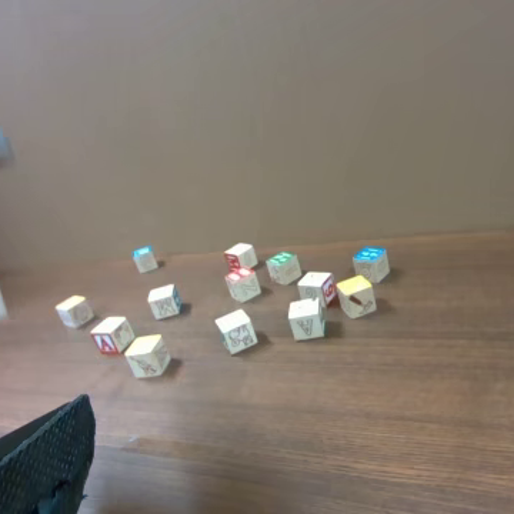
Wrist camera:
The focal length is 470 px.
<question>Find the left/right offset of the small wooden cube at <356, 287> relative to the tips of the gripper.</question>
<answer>Right 3.6 cm</answer>
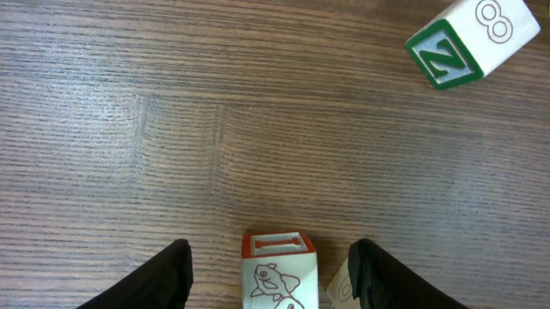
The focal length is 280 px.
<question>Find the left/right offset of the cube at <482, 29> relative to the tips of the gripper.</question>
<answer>Right 8.4 cm</answer>
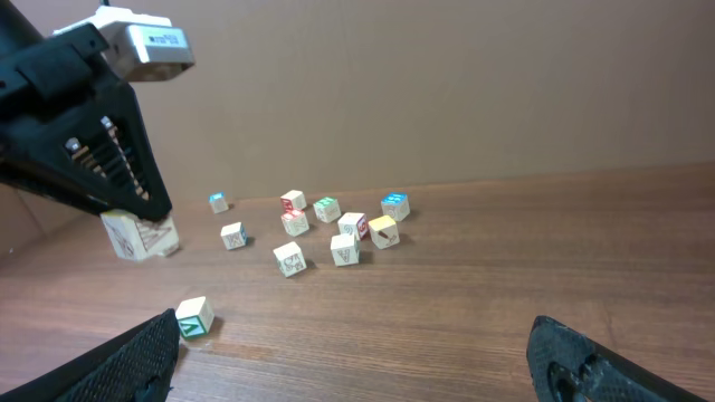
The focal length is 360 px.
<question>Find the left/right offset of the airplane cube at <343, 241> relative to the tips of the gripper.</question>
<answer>Left 1.5 cm</answer>
